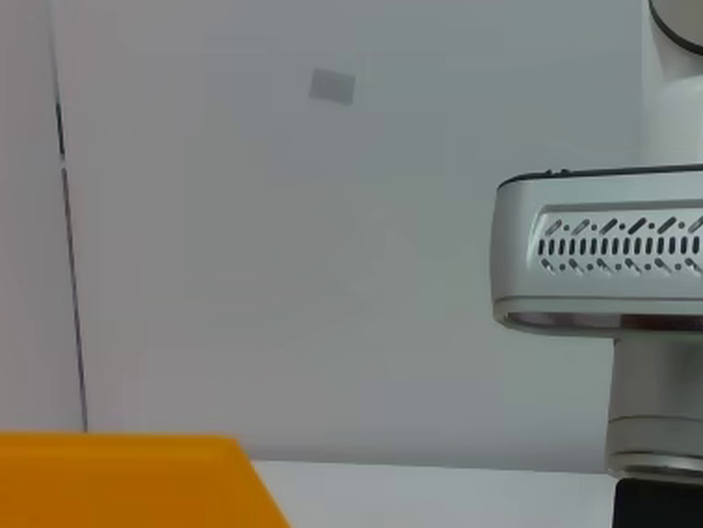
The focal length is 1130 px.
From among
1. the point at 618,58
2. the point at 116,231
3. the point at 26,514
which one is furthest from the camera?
the point at 116,231

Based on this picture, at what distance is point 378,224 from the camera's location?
75.7 centimetres

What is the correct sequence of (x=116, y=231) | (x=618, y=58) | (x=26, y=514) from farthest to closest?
(x=116, y=231)
(x=618, y=58)
(x=26, y=514)

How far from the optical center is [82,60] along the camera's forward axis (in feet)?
2.525

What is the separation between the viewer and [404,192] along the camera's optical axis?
749 millimetres

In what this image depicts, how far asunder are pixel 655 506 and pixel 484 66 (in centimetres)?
40.1

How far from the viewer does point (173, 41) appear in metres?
0.756

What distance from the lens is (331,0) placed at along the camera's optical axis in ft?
2.401

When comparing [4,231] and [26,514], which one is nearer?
[26,514]

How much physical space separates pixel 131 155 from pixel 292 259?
13.2 centimetres

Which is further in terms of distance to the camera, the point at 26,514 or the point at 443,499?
the point at 443,499

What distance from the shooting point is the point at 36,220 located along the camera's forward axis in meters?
0.762

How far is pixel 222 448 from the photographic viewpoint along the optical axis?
19.39 inches

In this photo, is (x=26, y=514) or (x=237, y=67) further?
(x=237, y=67)

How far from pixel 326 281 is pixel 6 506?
0.308m

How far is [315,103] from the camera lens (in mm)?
747

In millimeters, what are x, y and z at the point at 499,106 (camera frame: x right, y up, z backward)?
(95, 102, -727)

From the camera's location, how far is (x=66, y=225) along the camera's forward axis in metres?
0.797

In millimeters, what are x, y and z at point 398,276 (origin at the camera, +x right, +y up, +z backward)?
(32, -8, -762)

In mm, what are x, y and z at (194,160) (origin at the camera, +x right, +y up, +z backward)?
(-107, 70, -770)

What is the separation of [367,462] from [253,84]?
0.892ft

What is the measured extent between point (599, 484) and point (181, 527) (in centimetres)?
32.6

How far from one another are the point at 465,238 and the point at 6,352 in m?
0.304
